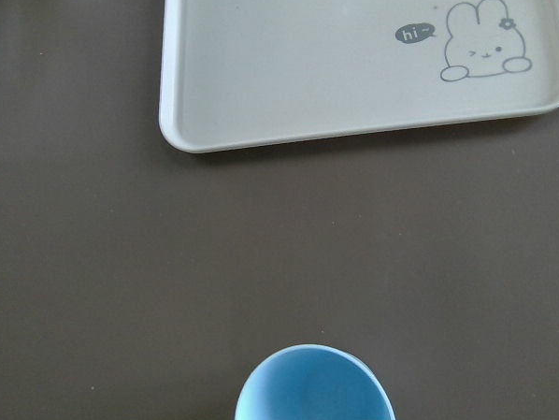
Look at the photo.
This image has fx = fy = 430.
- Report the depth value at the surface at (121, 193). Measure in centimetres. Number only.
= 35.6
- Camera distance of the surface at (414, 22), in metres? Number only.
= 0.323
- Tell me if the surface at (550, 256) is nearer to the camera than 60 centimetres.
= Yes
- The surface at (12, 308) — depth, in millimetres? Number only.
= 358
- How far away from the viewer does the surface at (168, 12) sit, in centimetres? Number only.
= 37.1
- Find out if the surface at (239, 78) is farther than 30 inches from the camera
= No
